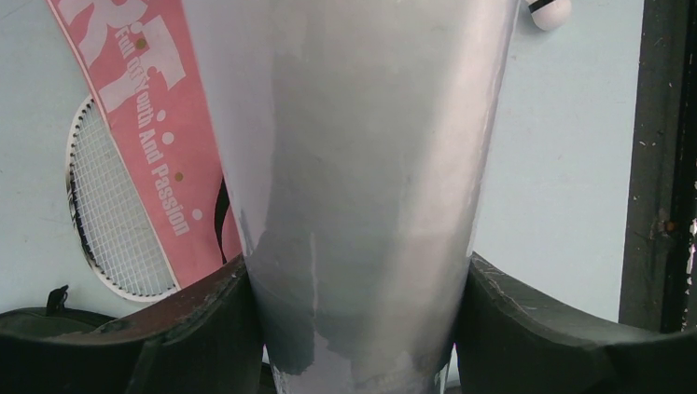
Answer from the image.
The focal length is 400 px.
Between point 681,103 and point 411,230, the one more in the foreground is point 411,230.
In this image, the depth of point 326,191 is roughly 7.1 cm.
In the comparison between point 146,141 and point 316,319, the closer to the camera is point 316,319.
Between point 397,213 and point 483,297, the lens is nearest to point 397,213.
The 3D distance between point 681,103 and point 397,213 comes to 32.0 cm.
The real-world distance between point 316,319 and point 146,141 is approximately 36.0 cm.
